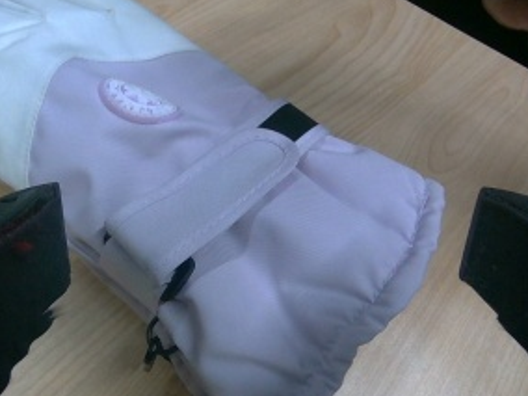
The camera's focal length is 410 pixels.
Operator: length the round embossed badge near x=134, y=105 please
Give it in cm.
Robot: approximately 2.6 cm
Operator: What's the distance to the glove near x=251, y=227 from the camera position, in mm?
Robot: approximately 132 mm
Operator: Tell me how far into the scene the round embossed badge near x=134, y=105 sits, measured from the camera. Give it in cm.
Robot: approximately 14.6 cm
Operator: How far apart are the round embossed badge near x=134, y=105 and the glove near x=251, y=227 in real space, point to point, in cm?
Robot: approximately 6.1 cm
